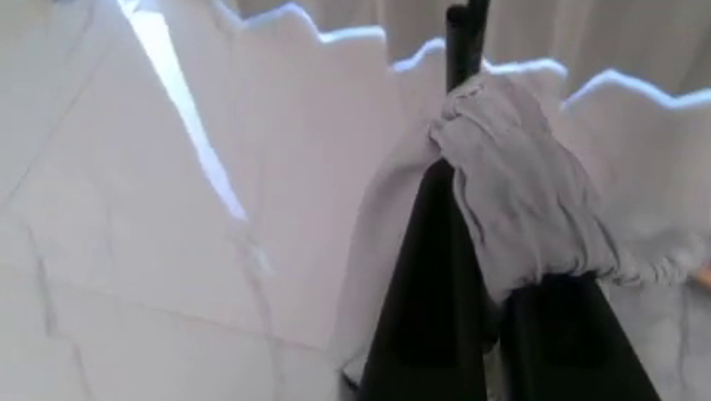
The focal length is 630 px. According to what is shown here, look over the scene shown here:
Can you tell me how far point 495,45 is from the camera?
55.73 inches

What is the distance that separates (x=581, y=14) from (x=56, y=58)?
1.253m

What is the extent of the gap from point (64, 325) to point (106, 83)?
23.36 inches

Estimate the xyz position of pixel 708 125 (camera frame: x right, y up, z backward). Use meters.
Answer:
(0.801, 0.169, -1.325)

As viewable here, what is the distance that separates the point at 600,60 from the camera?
4.357 feet

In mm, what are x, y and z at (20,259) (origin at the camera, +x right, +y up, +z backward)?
(-680, -121, -1343)

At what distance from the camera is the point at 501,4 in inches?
51.32

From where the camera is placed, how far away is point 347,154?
1.389 metres

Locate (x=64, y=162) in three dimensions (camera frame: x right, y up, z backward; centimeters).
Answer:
(-64.3, 8.6, -145.1)

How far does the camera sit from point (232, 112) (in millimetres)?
1469

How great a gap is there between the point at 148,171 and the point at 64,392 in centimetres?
47.6

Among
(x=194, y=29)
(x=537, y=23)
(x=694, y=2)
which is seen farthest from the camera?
(x=194, y=29)

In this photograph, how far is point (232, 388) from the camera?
46.24 inches

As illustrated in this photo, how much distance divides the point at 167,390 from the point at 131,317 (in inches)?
6.63

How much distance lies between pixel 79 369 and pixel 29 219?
0.367 metres

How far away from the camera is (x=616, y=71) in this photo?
1.372 m

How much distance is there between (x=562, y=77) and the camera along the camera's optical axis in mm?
1412

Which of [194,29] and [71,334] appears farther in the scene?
[194,29]

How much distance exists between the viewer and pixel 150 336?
1235 mm

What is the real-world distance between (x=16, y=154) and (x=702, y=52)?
1523mm

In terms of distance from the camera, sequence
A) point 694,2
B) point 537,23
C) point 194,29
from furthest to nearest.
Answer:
point 194,29 > point 537,23 > point 694,2

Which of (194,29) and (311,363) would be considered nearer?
(311,363)
